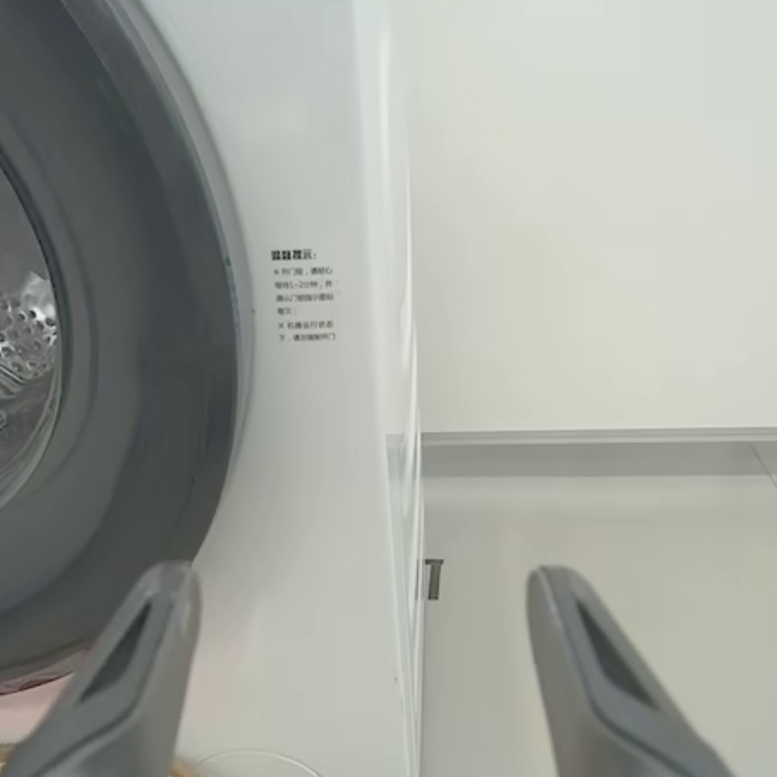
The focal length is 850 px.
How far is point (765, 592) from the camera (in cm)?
77.8
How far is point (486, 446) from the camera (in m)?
1.092
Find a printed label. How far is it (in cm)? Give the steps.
Pixel: (304, 283)
Edge pixels: (302, 247), (307, 343)
Apparent size = sqrt((307 - 302)**2 + (343 - 247)**2) = 96 px
True size ~ 3.9 cm
Distance from the camera = focal length * true size / apparent size = 850 * 3.9 / 96 = 34.5 cm
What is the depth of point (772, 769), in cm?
60.2
